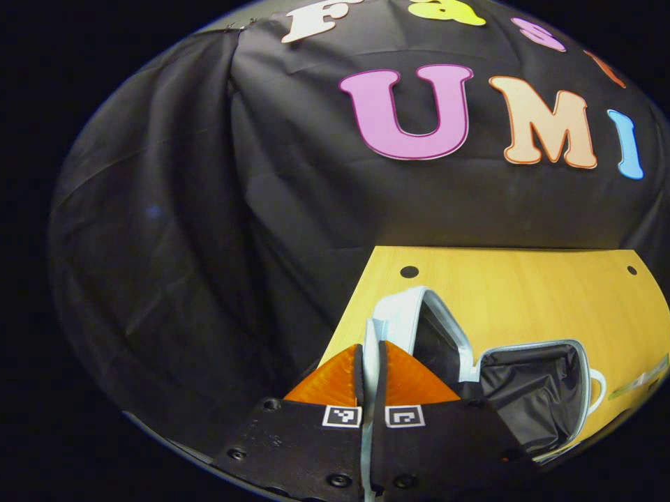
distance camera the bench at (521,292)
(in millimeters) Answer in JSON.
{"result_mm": 411}
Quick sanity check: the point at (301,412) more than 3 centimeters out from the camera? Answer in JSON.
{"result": true}
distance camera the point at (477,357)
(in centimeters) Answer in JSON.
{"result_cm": 32.5}
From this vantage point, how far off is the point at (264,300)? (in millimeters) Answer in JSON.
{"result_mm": 743}
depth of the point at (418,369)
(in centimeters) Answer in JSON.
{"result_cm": 9.8}
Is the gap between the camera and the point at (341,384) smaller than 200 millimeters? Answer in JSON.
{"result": true}
